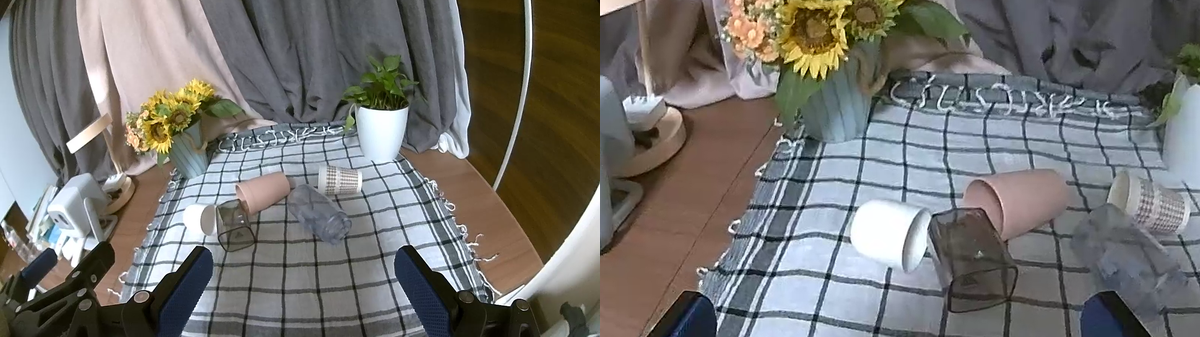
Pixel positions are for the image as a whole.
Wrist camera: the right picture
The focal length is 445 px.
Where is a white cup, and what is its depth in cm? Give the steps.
Location: (889, 233)
Opposite edges: (883, 265), (897, 202)
Span in pixels = √((897 − 883)² + (265 − 202)²) = 65 px
Physical span ≈ 6.2 cm
Depth = focal length × physical span / span in pixels = 445 × 6.2 / 65 = 42.4 cm
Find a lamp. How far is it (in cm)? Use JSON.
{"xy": [644, 112], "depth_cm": 62.7}
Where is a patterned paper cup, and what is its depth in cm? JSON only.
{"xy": [1150, 199], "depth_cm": 45.1}
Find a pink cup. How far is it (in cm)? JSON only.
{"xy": [1019, 199], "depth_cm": 44.8}
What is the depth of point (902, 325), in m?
0.394
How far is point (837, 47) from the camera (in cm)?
47.5
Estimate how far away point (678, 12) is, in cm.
70.8
